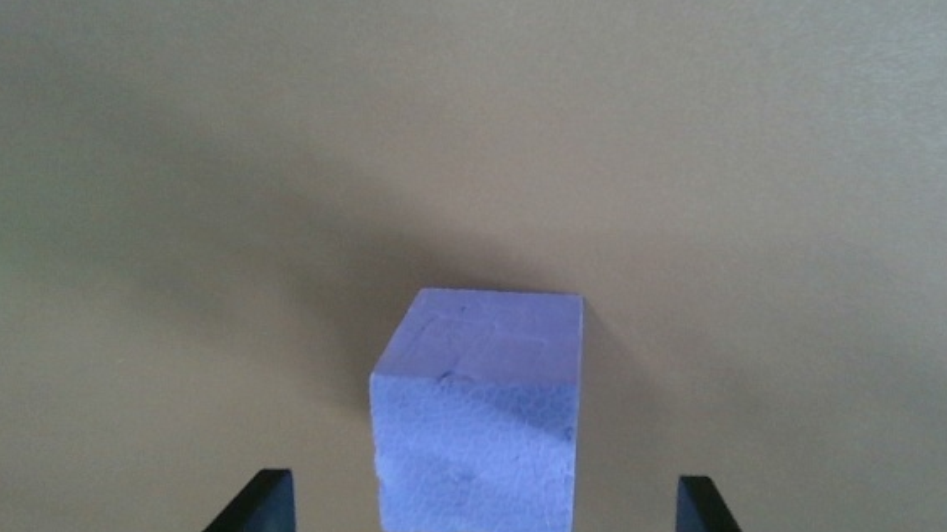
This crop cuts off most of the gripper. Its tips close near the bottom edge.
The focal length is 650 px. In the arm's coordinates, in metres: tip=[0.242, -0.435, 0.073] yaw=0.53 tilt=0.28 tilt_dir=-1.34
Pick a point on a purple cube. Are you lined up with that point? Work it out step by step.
Purple cube: at (476, 381)
Spot straight below the gripper: (496, 459)
Gap right in the image ~ -0.004 m
Gap up in the image ~ 0.024 m
Image right, in the arm's axes = (cos(yaw), sin(yaw)) = (cos(0.53), sin(0.53)) = (0.863, 0.506)
Image up, in the arm's axes = (-sin(yaw), cos(yaw)) = (-0.506, 0.863)
Move = gap right * image right + gap up * image up = -0.004 * (0.863, 0.506) + 0.024 * (-0.506, 0.863) = (-0.016, 0.019) m
New position = tip + move = (0.242, -0.435) + (-0.016, 0.019) = (0.226, -0.416) m
Distance to move = sqrt((-0.016)**2 + 0.019**2) = 0.025 m
Lined up (within 0.02 m)? 0.025 >= 0.02, so no
